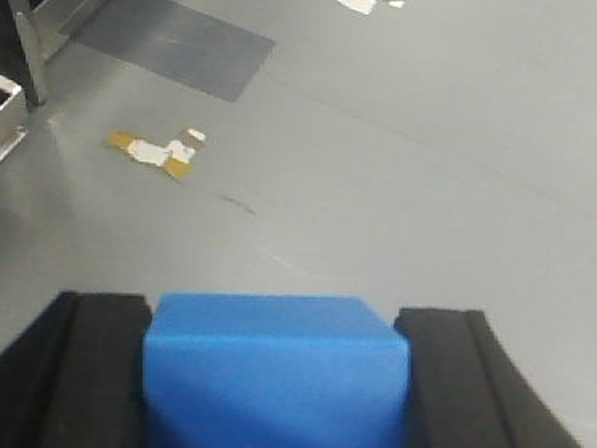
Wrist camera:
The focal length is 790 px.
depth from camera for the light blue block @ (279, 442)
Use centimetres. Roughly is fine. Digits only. 13
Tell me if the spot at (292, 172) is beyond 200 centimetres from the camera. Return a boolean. false
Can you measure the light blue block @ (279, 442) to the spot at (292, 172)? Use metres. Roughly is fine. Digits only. 1.16
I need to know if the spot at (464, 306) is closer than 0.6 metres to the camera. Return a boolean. false
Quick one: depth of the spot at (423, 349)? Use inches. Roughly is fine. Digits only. 5
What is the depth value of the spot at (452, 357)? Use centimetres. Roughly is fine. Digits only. 12
